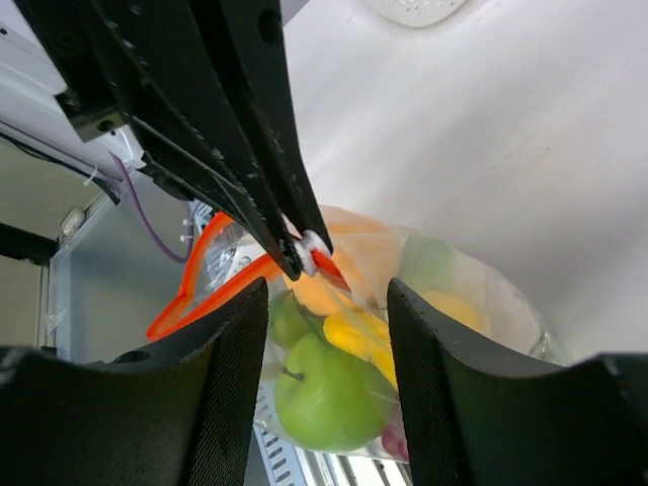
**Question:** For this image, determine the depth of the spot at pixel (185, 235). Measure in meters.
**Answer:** 0.61 meters

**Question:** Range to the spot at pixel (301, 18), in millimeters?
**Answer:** 647 millimeters

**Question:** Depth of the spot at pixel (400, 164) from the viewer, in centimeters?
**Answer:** 43 centimeters

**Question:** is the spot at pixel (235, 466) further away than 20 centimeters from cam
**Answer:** no

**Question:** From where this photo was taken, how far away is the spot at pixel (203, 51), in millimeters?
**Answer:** 112 millimeters

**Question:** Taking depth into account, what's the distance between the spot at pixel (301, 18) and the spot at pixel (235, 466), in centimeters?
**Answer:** 70 centimeters

